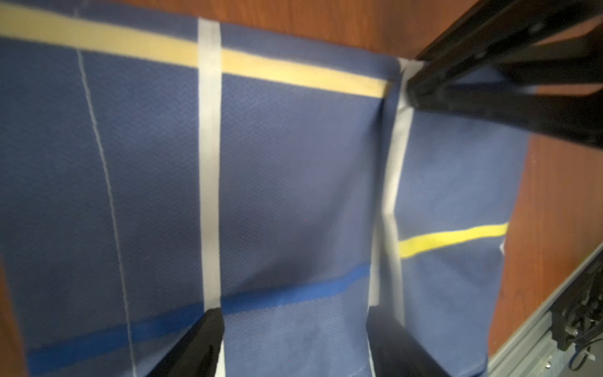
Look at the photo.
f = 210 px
(1) to reach the cloth near (101, 212) the gripper should move how much each direction in its frame
Solution: 0.080 meters to the left, 0.042 meters up, 0.010 meters forward
